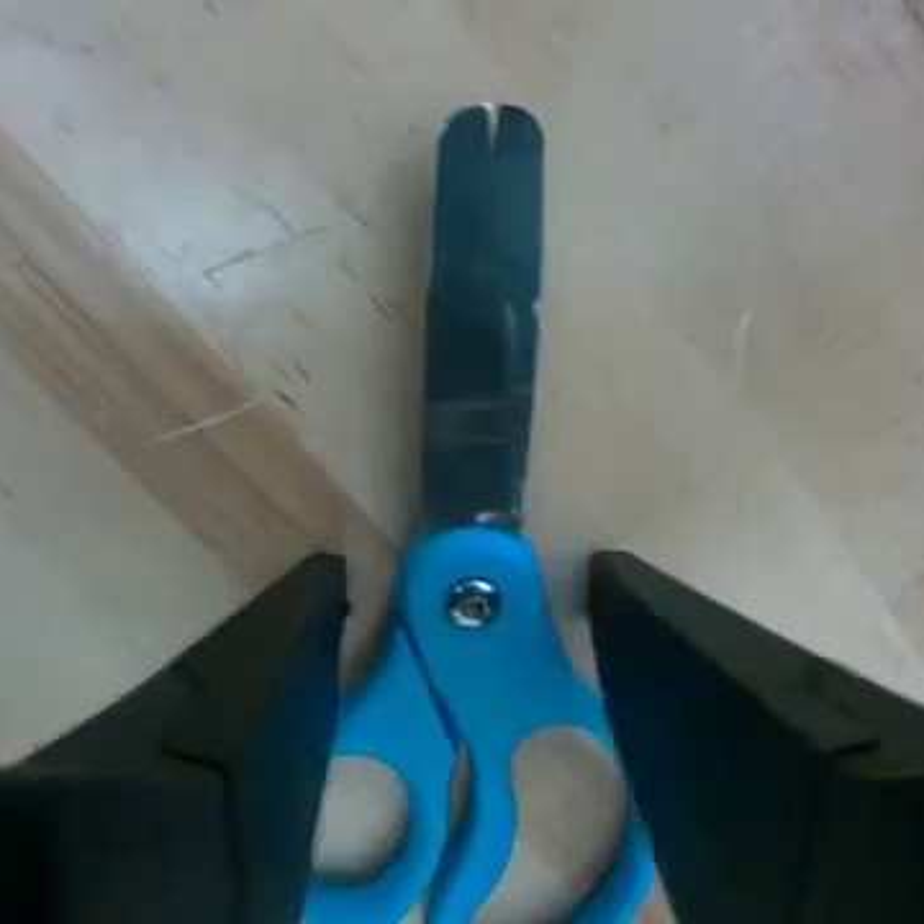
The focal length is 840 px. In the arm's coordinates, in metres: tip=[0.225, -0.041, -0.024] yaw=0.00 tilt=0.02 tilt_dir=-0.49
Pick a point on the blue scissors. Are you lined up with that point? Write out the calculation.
Blue scissors: at (473, 684)
Spot straight below the gripper: (485, 600)
Gap right in the image ≈ -0.003 m
Gap up in the image ≈ -0.001 m
Image right, in the arm's axes = (cos(yaw), sin(yaw)) = (cos(0.00), sin(0.00)) = (1.000, 0.000)
Image up, in the arm's axes = (-sin(yaw), cos(yaw)) = (0.000, 1.000)
Move = gap right · image right + gap up · image up = -0.003 · (1.000, 0.000) + (-0.001) · (0.000, 1.000) = (-0.003, -0.001) m
New position = tip + move = (0.225, -0.041) + (-0.003, -0.001) = (0.222, -0.042) m
Distance to move = √((-0.003)² + (-0.001)²) = 0.003 m
Lined up (within 0.02 m)? 0.003 < 0.02, so yes
